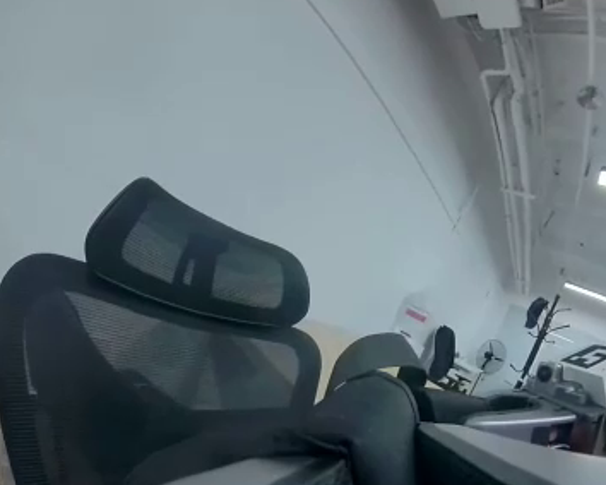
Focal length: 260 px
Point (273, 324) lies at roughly 0.47 metres from the camera.
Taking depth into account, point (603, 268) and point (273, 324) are 5.98 metres apart.
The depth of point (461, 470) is 0.05 metres.
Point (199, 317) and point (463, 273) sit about 3.24 metres from each other.
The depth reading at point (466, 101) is 2.04 metres.
